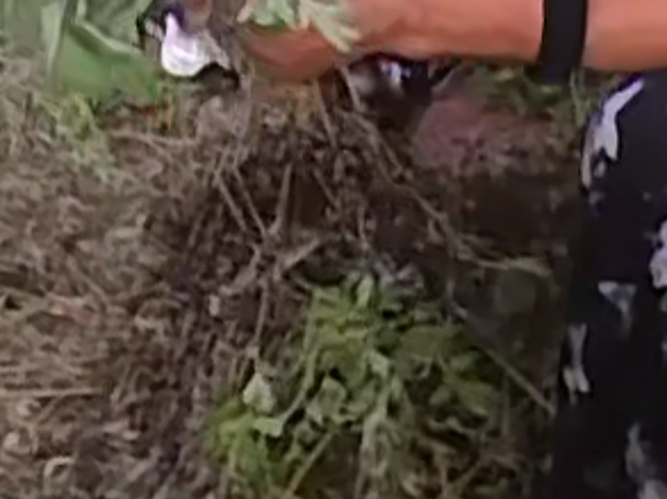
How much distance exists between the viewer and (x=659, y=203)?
690 mm

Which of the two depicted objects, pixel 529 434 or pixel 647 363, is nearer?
pixel 647 363

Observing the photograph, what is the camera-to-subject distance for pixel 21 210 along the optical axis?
1466 millimetres

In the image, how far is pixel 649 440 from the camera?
2.472 feet

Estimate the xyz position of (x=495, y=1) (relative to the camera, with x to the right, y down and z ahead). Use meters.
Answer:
(0.076, -0.118, 0.694)

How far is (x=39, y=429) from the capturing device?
45.13 inches

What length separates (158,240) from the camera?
4.377 ft

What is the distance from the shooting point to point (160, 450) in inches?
42.55

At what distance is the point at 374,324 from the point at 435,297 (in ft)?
0.143

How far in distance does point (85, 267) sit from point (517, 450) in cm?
58.7

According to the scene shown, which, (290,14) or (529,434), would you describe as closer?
(290,14)

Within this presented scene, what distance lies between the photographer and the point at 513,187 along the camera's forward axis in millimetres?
1162

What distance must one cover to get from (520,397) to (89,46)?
1.322 ft

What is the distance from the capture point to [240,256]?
113.6 cm

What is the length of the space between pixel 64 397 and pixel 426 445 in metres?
0.394

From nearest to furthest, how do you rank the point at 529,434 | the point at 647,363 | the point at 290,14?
the point at 290,14 → the point at 647,363 → the point at 529,434

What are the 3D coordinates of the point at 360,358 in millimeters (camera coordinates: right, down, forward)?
(17, 69, 925)

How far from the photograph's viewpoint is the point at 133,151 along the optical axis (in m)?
1.581

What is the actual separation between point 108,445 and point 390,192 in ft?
0.931

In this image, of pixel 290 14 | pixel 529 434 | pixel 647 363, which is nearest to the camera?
pixel 290 14

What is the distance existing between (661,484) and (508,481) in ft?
0.590

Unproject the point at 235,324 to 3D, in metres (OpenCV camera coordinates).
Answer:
(-0.071, 0.054, 1.049)
